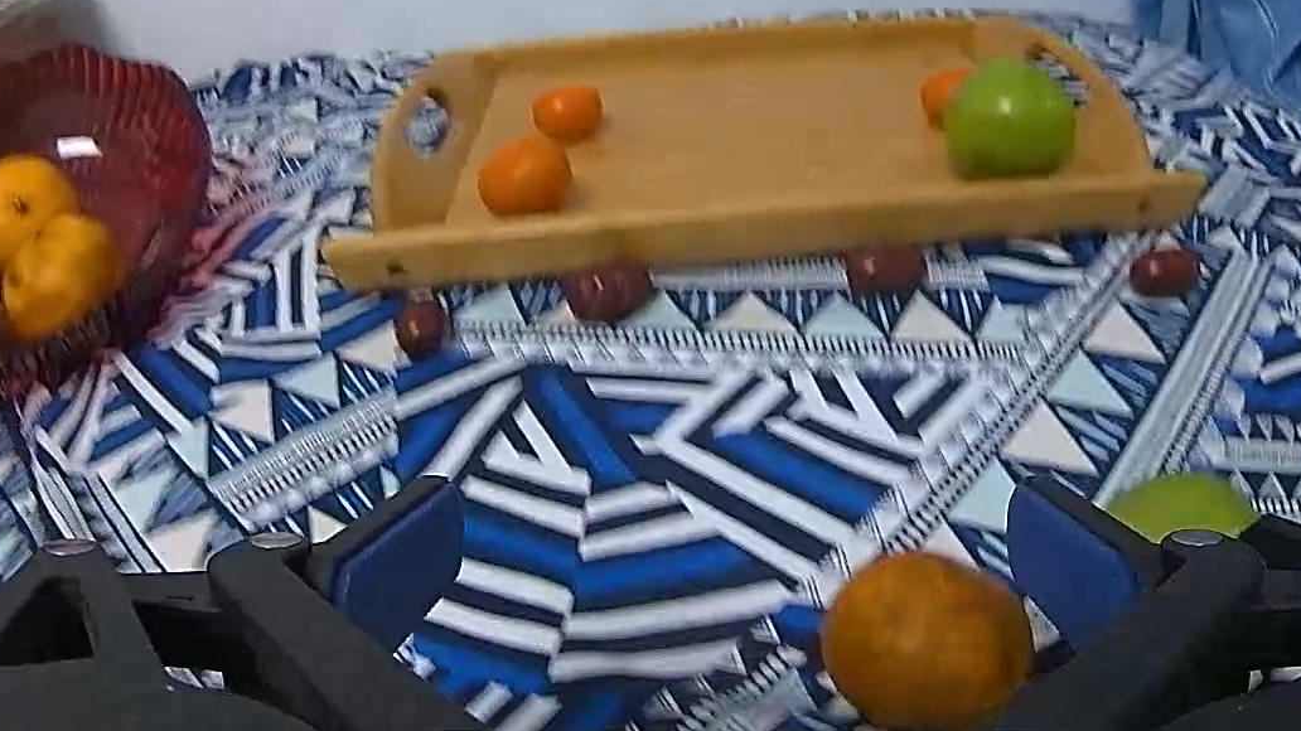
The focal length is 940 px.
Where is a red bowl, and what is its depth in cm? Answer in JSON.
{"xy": [126, 131], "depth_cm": 42.9}
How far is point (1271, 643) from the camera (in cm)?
7.9
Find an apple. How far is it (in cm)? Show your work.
Position in the image: (1009, 120)
Endpoints: (944, 117), (1073, 117)
Size in pixels = 1073 − 944 = 129 px
Physical size ≈ 5.7 cm
Distance = focal length × physical size ÷ size in pixels = 940 × 5.7 ÷ 129 = 41.5 cm
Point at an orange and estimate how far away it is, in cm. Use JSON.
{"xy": [924, 638], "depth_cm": 19.4}
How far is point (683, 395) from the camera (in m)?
0.317
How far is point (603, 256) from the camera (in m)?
0.371
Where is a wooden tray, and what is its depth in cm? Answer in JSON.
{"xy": [743, 143], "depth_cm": 47.0}
